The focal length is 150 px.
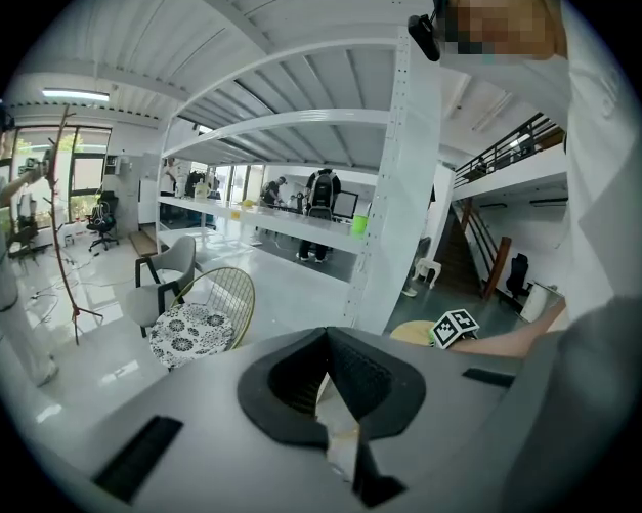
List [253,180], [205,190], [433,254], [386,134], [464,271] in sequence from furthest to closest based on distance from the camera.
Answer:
[253,180] → [464,271] → [433,254] → [205,190] → [386,134]

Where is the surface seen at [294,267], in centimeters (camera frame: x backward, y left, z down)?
(-120.1, 20.9, 8.9)

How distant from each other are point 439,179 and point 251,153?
318.6 cm

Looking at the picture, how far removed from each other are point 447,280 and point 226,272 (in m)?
4.20

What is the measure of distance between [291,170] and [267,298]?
5.45m

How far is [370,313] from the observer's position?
3.220 ft

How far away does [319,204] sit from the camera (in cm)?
226.4

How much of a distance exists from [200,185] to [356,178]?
4502 mm

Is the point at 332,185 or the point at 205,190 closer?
the point at 205,190

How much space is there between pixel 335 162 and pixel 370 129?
0.57m

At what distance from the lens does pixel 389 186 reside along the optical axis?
41.5 cm

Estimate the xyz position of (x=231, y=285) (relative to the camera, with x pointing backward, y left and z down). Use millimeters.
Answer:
(-781, 494, 161)

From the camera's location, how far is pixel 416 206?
76.5cm

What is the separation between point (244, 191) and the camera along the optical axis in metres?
5.38

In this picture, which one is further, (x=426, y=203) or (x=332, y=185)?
(x=332, y=185)

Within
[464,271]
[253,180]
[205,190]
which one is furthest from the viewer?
[253,180]

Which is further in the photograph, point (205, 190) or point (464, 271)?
point (464, 271)

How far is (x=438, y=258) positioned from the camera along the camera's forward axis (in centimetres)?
248.8

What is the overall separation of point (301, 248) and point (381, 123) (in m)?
2.17

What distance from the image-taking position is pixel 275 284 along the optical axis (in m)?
0.93

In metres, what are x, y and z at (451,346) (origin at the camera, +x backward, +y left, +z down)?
(-0.250, -0.283, 0.198)

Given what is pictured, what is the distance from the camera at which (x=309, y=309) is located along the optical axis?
0.77 m

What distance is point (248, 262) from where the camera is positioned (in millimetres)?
1102
